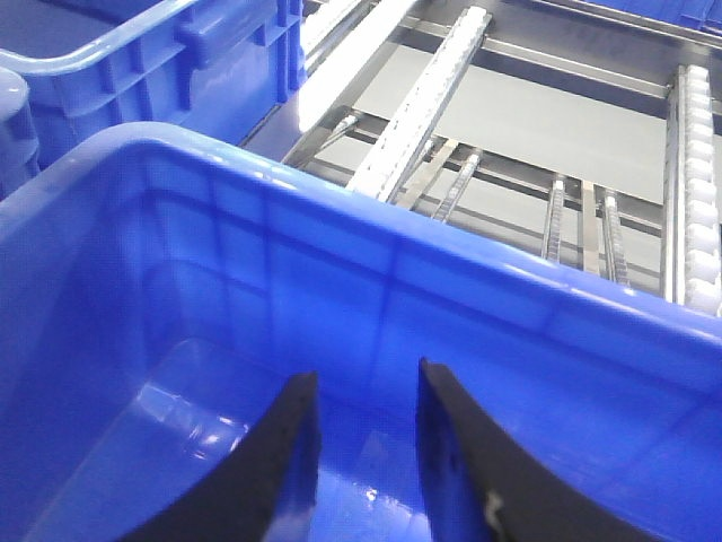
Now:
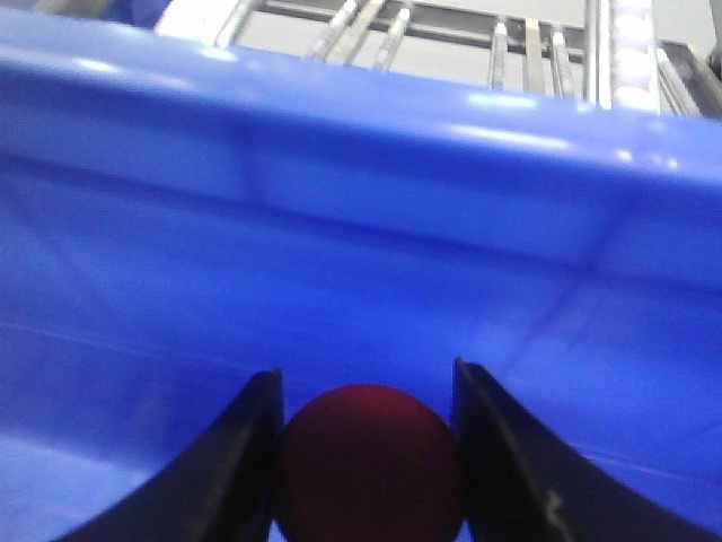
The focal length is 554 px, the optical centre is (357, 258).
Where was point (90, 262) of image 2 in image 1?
[395, 345]
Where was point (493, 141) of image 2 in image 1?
[682, 330]
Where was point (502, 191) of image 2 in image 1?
[679, 352]
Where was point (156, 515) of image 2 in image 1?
on the gripper
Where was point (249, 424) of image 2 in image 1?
on the gripper
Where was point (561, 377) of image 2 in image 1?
[673, 466]
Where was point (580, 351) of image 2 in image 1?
[692, 448]
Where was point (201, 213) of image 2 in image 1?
[498, 333]
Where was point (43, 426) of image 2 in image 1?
hidden
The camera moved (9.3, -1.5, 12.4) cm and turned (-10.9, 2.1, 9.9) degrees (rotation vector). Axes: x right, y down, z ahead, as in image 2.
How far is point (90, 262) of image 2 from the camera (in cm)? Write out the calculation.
Same point in image 1: (395, 345)
Lens distortion: small
Without the rotation = (395, 345) rotated by (10.9, -2.1, -9.9) degrees = (380, 233)
Disparity in x = 380 - 90 = 290 px
Pixels from centre = 380 - 357 = 23 px
Depth = (focal length * move right - pixels from centre * move ahead) / disparity = (554 * 9.3 - 23 * 12.4) / 290 = (5152.2 - 285.2) / 290 = 4867 / 290 = 16.8 cm
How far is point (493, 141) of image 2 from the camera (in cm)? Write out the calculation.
Same point in image 1: (682, 330)
Lens distortion: small
Without the rotation = (682, 330) rotated by (10.9, -2.1, -9.9) degrees = (655, 170)
Disparity in x = 655 - 493 = 162 px
Pixels from centre = 655 - 357 = 298 px
Depth = (focal length * move right - pixels from centre * move ahead) / disparity = (554 * 9.3 - 298 * 12.4) / 162 = (5152.2 - 3695.2) / 162 = 1457 / 162 = 9.0 cm
